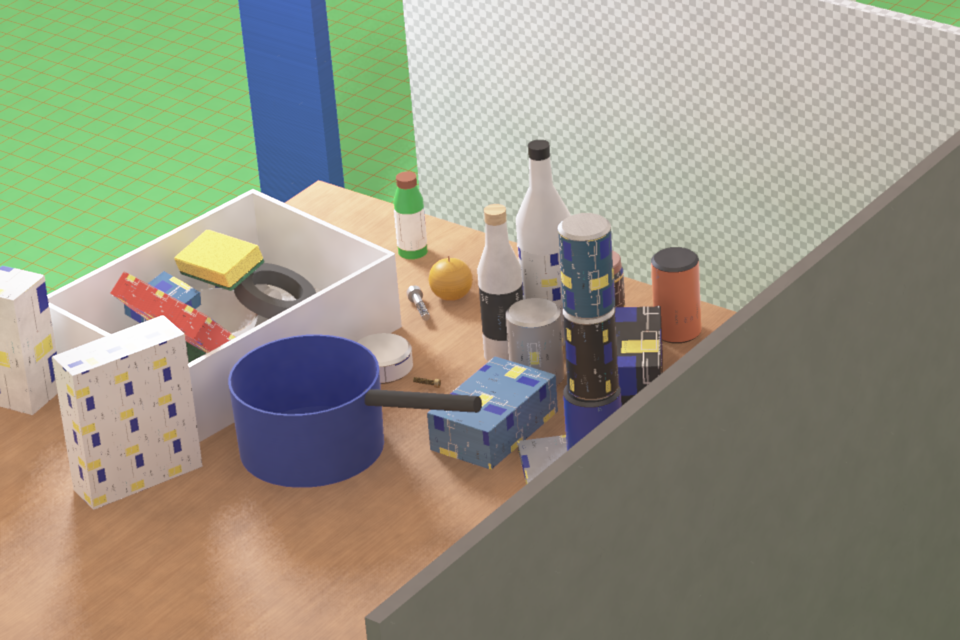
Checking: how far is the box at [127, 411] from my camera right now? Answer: 4.10 m.
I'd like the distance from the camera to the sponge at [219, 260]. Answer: 4.44 m.
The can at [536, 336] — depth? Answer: 4.26 m.
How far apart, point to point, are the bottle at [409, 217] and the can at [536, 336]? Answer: 0.43 m.
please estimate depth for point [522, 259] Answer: 4.35 m.
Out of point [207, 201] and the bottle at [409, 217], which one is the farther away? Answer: Point [207, 201].
